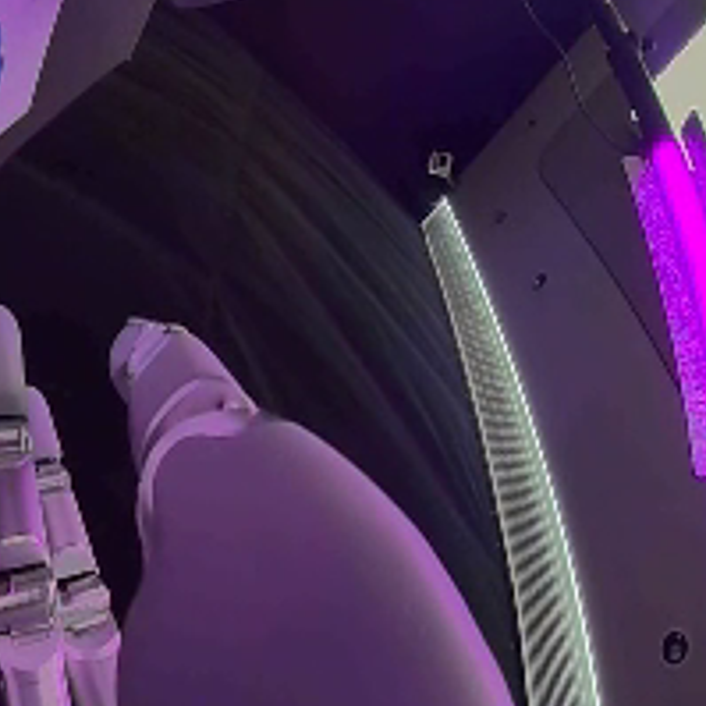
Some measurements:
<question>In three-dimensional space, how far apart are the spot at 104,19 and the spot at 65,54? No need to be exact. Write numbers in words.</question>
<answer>Ninety-nine millimetres.</answer>
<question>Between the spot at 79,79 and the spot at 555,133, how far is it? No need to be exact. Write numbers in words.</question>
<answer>Two thousand seven hundred forty-three millimetres.</answer>
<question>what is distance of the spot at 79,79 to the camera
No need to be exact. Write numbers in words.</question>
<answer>Four hundred ninety-eight millimetres.</answer>
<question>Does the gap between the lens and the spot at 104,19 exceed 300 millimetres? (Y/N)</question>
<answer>Y.</answer>
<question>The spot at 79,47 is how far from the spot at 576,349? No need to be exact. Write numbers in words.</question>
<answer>Two thousand one hundred twenty millimetres.</answer>
